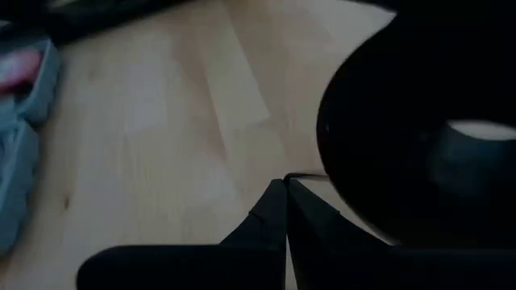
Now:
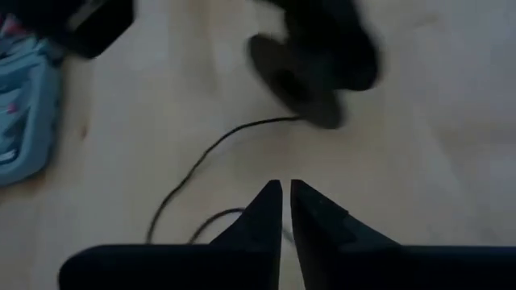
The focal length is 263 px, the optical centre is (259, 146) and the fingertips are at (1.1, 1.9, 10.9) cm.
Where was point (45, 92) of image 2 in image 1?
[22, 156]
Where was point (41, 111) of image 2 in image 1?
[16, 177]
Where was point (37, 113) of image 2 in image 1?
[12, 179]
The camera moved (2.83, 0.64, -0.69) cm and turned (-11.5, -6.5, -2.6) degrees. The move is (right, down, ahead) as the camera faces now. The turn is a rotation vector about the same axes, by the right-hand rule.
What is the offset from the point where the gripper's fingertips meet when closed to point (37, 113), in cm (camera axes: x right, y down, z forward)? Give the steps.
Match in image 1: (12, 179)
Lens distortion: small
With the camera's turn undone = (12, 179) rotated by (11.5, 6.5, 2.6) degrees = (63, 116)
Shift in x = 63 − 37 = 26 px
Pixels from centre = 63 − 259 = -196 px
Depth = (focal length × move right − pixels from centre × move ahead) ÷ shift = (263 × 2.83 − (-196) × (-0.69)) ÷ 26 = (744.29 − 135.24) ÷ 26 = 609.05 ÷ 26 = 23.4 cm
Right of the camera ≈ -20.0 cm
Down from the camera ≈ -2.9 cm
Offset = (right, down, depth) − fingertips = (-20.0, -2.9, 23.4) − (1.1, 1.9, 10.9) = (-21.1, -4.8, 12.5) cm
Would closing now pinch that exact spot? no
